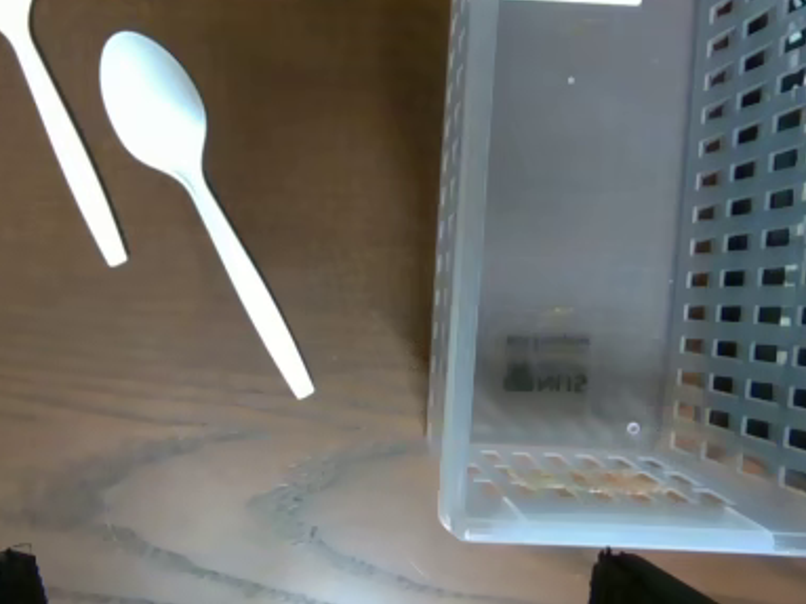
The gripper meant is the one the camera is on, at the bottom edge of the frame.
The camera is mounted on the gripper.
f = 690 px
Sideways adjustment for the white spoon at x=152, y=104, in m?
0.065 m to the left.
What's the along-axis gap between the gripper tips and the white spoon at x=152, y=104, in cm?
22.5 cm.
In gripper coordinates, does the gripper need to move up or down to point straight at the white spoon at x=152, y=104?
Up.
